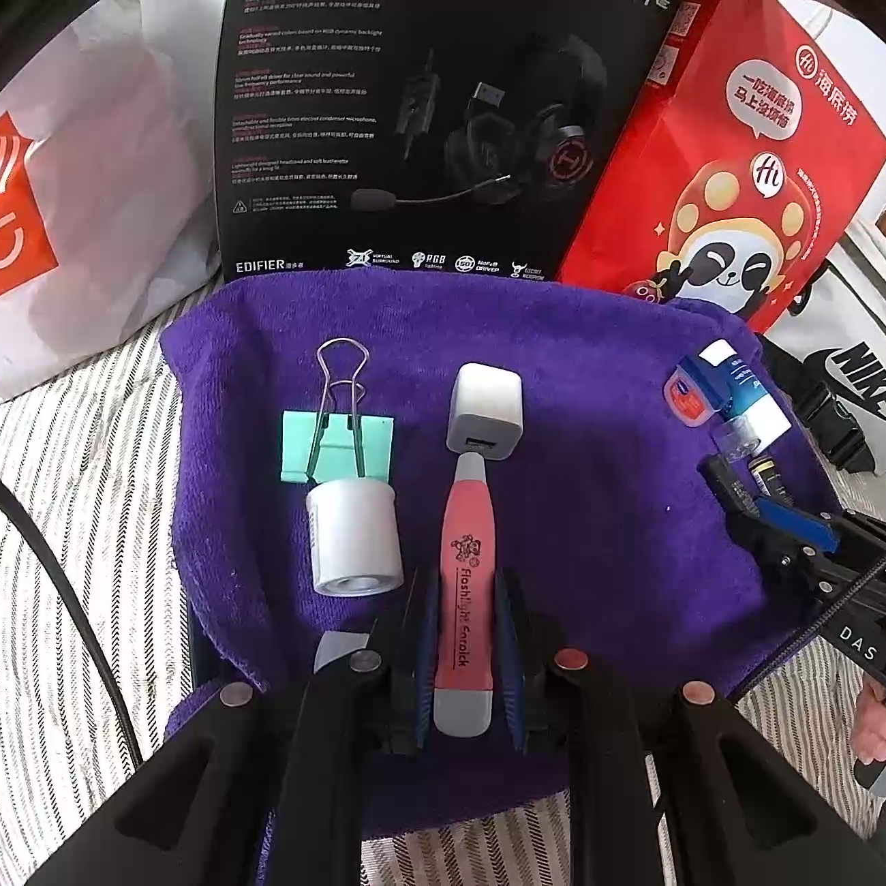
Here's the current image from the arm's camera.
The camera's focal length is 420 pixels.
the white roll width estimate (mm): 27
proximity winner the white roll vs the white charger cube: white roll
the pink flashlight earpick near (465, 587) to the purple towel near (574, 478) straight line (mm): 87
camera depth of the black headset box (mm): 150
camera range to the red panda bag (mm): 167
closest to lens, the pink flashlight earpick or the green binder clip: pink flashlight earpick
Euclidean the green binder clip near (339, 444)–the black headset box near (417, 130) (mm): 155
